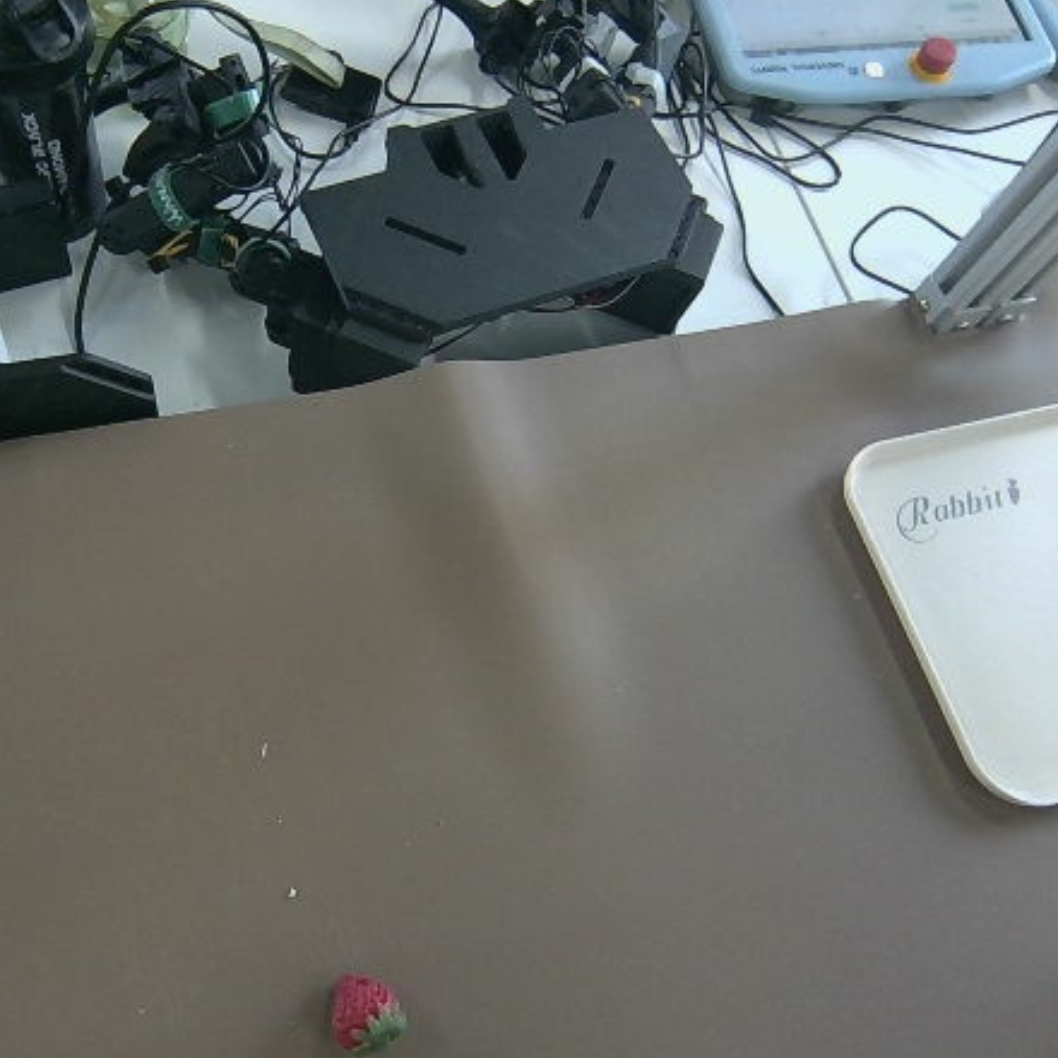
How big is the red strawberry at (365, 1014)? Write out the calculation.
Actual size: about 3.3 cm
Edges: (330, 1014), (402, 1014)
Size in pixels = 402 - 330 = 72 px
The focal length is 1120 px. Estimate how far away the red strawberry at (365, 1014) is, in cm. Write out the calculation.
Depth = focal length * actual size / size in pixels = 1120 * 3.3 / 72 = 51.3 cm
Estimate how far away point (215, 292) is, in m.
0.800
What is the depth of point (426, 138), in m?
0.721
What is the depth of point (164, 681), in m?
0.580
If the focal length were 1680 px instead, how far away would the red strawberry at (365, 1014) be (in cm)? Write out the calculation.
Depth = focal length * actual size / size in pixels = 1680 * 3.3 / 72 = 77.0 cm
